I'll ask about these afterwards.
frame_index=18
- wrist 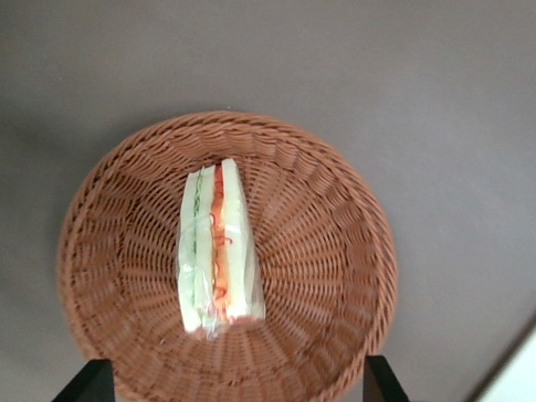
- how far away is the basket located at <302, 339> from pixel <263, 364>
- 0.046 m
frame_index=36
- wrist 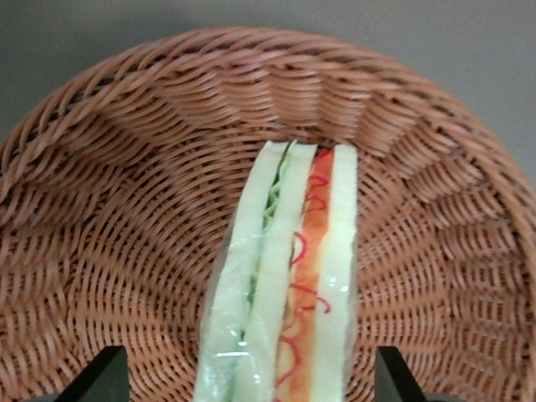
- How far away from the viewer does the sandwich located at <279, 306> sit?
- 0.158 m
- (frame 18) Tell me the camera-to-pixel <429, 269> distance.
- 0.416 m
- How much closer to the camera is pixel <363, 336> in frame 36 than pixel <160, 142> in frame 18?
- 0.135 m
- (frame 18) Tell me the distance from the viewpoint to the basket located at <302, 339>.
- 0.415 m
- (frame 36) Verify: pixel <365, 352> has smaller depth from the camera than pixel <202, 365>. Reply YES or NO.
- NO
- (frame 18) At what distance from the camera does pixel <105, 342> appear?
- 0.393 m
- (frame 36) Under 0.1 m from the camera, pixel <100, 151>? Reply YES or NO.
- NO
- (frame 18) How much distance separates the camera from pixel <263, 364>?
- 0.419 m
